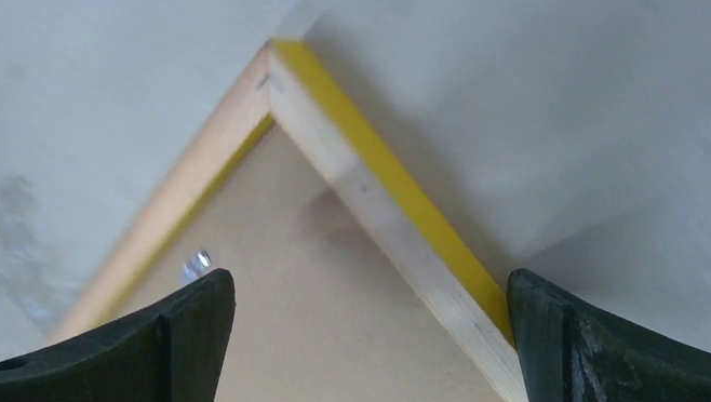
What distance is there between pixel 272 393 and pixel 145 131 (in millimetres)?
129

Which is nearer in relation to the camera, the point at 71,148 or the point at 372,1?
the point at 372,1

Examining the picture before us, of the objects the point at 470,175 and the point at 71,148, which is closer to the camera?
the point at 470,175

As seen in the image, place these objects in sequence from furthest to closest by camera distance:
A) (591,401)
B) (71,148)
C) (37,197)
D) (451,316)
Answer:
(37,197) > (71,148) > (451,316) > (591,401)

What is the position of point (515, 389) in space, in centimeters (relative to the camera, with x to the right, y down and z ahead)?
(5.4, 6.3, 15.1)

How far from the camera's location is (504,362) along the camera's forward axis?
148 mm

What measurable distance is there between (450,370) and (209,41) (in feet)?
0.48

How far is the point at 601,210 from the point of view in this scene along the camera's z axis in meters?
0.13

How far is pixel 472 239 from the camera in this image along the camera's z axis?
5.93 inches

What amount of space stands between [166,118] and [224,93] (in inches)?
1.30

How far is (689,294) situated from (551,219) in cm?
4.3

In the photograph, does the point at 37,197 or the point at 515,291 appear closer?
the point at 515,291

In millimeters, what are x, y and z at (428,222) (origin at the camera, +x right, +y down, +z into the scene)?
(24, 7, 150)

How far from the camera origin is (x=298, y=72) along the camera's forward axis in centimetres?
15.3

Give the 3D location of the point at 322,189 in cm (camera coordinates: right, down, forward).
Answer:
(-1.1, -0.4, 16.8)

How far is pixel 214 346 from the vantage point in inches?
5.10

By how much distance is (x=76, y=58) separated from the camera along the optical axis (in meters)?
0.21

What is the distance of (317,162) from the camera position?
16.4 centimetres

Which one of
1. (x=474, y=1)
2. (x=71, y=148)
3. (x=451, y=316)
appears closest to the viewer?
(x=474, y=1)

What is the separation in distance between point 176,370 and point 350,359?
9.4 cm

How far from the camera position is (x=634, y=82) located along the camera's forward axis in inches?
4.71

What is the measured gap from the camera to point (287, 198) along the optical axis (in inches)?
6.95

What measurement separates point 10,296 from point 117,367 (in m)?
0.28
